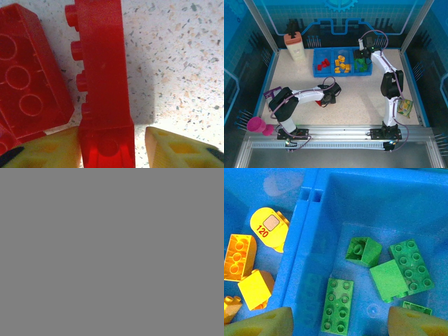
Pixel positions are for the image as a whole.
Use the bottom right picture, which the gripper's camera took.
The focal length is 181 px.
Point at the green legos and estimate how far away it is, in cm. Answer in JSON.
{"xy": [337, 304], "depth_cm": 21.6}
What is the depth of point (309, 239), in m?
0.15
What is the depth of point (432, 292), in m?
0.21
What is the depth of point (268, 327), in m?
0.07
